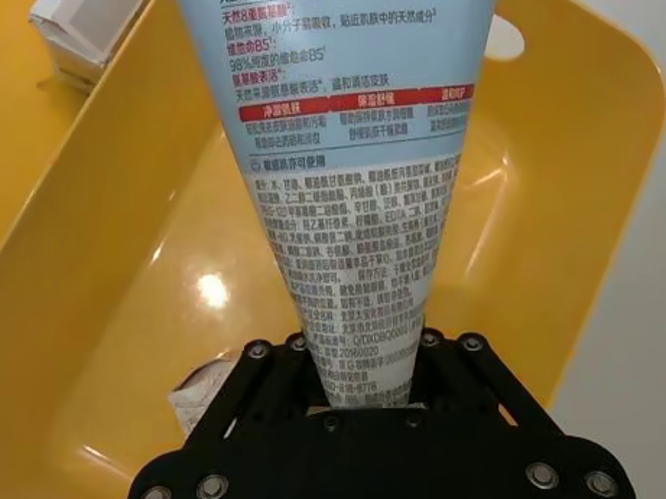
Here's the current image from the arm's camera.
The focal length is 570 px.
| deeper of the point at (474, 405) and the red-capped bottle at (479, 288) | not visible |
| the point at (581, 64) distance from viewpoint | 230mm |
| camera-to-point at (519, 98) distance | 283mm |
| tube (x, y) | (364, 134) |
